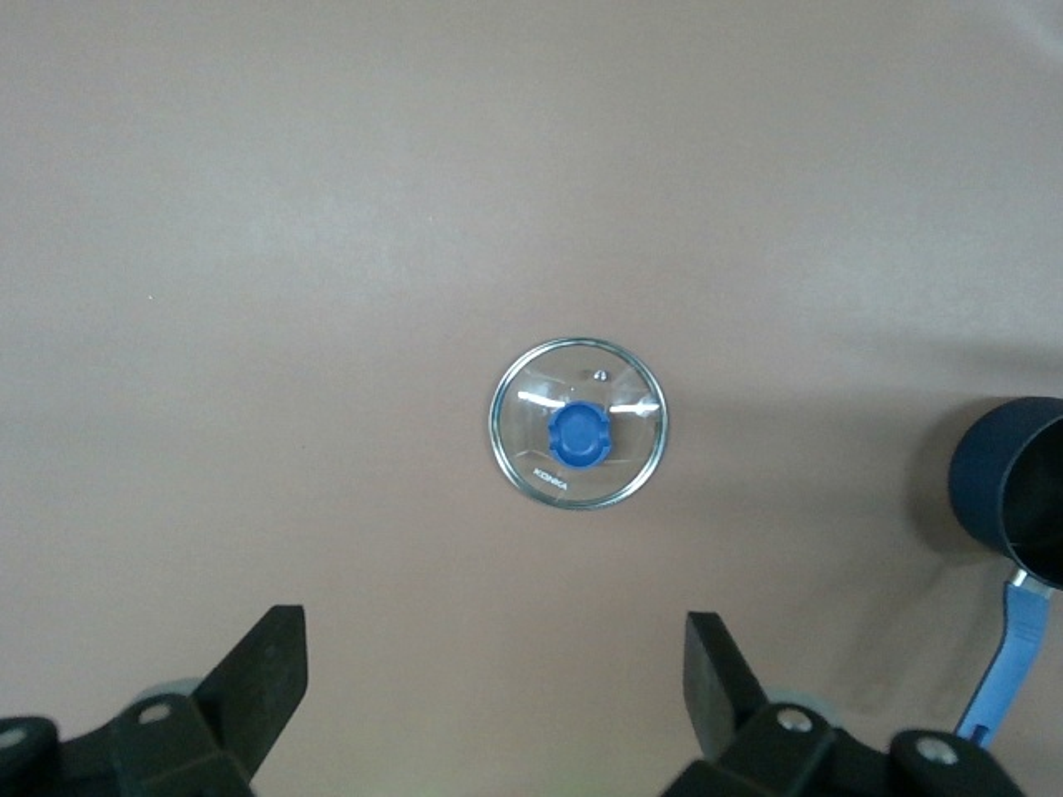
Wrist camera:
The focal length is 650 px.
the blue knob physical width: 0.053 metres
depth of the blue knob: 0.575 metres
